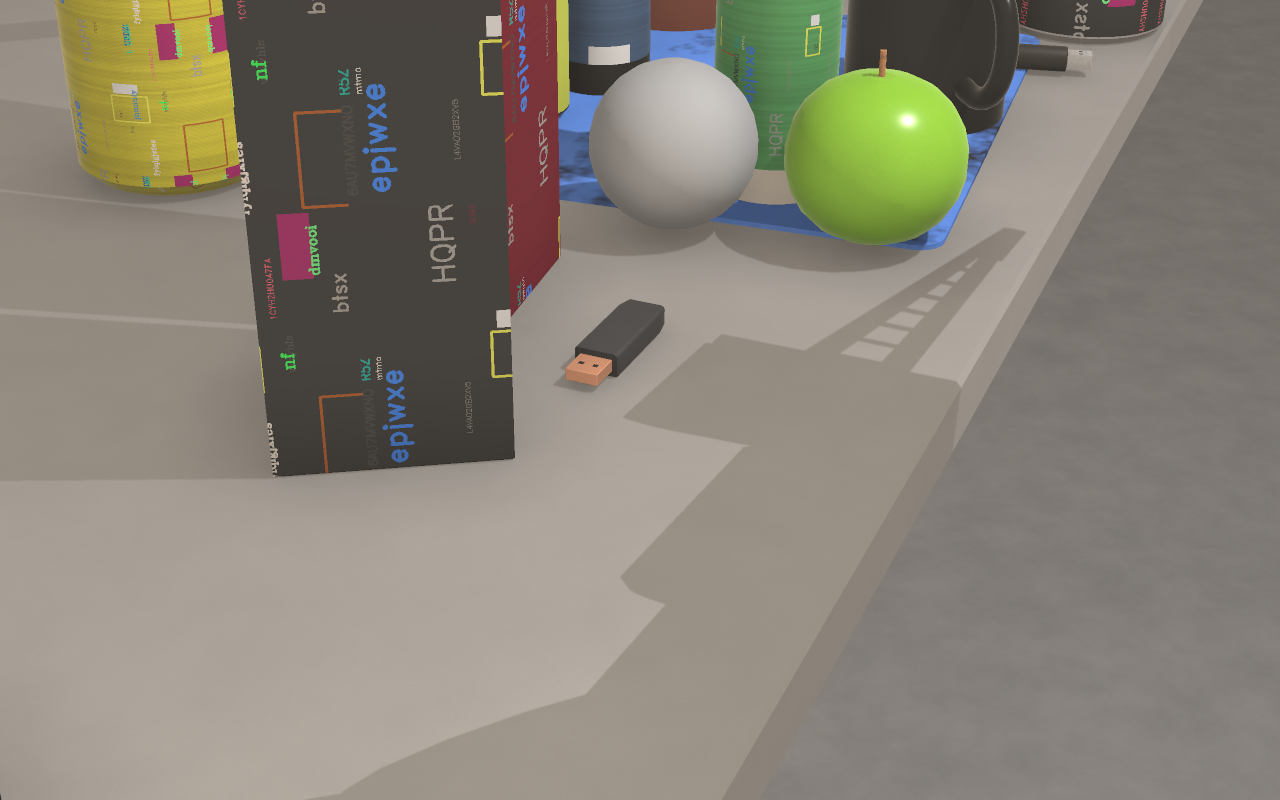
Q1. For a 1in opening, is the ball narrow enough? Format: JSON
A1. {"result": false}

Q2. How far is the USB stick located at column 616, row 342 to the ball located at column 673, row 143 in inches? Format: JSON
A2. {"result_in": 3.9}

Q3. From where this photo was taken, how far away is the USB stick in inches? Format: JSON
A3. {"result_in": 25.0}

